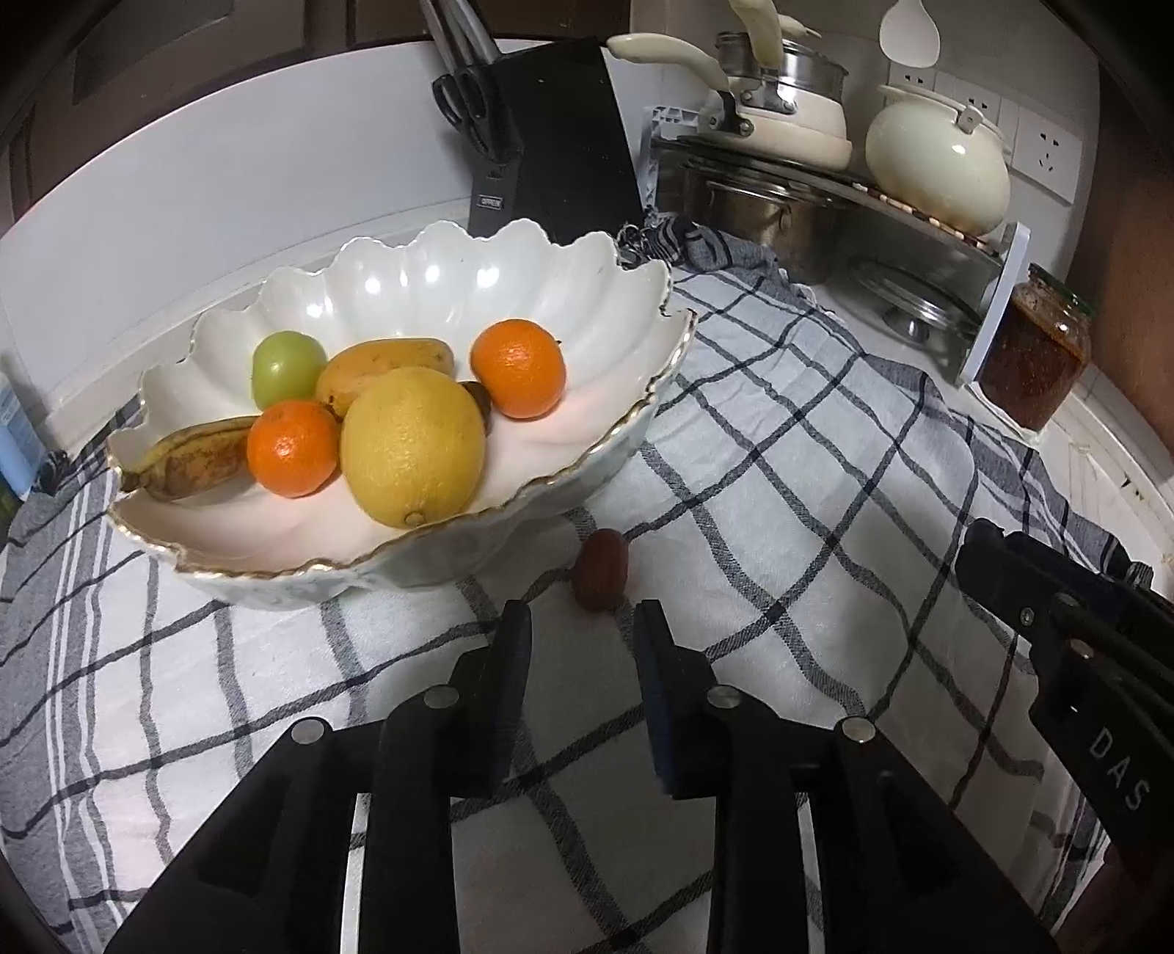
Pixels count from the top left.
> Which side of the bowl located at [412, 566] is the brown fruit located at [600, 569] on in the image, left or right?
right
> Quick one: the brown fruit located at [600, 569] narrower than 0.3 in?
no
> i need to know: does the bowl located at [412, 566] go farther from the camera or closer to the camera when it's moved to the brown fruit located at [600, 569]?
farther
